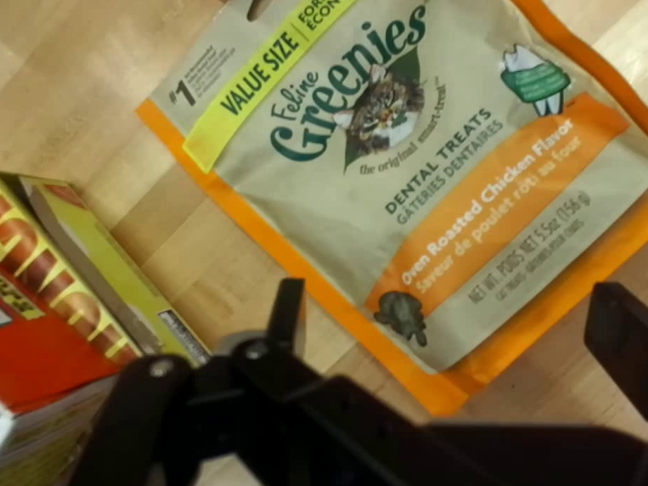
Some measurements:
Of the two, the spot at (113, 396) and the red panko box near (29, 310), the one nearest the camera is the spot at (113, 396).
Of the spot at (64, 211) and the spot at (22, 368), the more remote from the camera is the spot at (64, 211).
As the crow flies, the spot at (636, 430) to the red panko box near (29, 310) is 26.7 cm.
